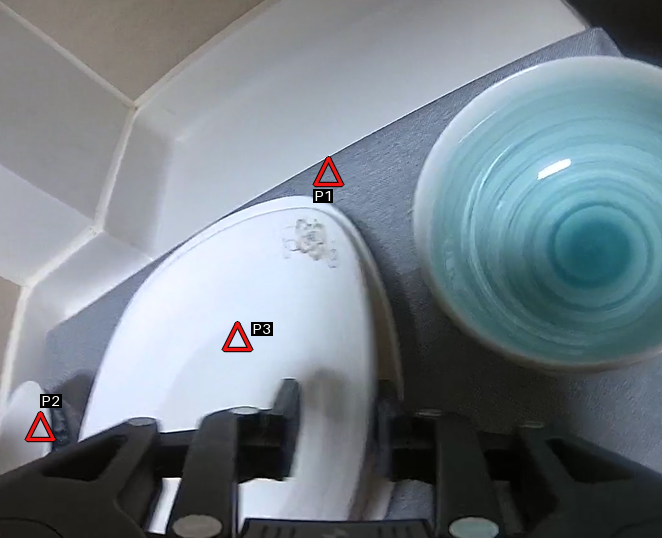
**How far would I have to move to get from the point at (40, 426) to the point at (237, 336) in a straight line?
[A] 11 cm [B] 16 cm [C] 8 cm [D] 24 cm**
[B]

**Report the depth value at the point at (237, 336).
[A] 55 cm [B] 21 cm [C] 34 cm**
[B]

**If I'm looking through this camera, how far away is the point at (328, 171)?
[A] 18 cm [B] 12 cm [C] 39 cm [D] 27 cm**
[D]

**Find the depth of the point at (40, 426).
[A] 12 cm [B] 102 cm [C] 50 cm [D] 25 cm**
[D]

